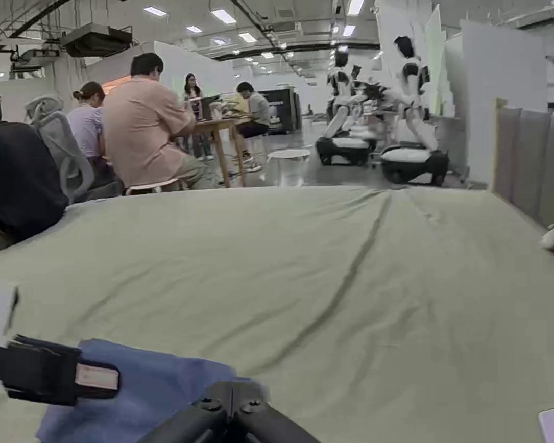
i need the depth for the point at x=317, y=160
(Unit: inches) around 162.4 inches
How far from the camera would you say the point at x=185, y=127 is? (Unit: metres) around 1.570 metres
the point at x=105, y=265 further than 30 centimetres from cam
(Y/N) Y
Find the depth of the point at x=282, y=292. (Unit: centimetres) around 47.7 centimetres
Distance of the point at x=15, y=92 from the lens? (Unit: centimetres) around 459.3 centimetres
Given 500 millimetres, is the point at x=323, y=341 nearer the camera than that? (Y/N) Y
